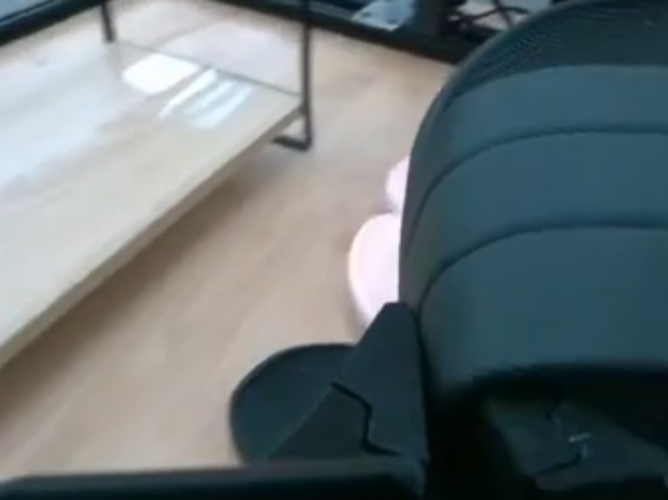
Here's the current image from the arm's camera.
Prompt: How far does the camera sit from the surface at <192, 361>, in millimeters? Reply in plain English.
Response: Along the camera's viewing axis, the surface at <192, 361> is 373 mm out.

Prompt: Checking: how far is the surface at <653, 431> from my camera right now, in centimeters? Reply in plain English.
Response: Measured from the camera, the surface at <653, 431> is 7 cm away.

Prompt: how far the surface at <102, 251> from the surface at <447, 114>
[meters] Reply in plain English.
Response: Straight-line distance, the surface at <102, 251> to the surface at <447, 114>: 0.30 m.

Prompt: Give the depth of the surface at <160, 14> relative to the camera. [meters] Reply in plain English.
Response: In this image, the depth of the surface at <160, 14> is roughly 0.73 m.

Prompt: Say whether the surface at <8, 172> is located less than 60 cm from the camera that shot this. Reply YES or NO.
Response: YES

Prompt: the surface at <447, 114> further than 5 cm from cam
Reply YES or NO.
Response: YES

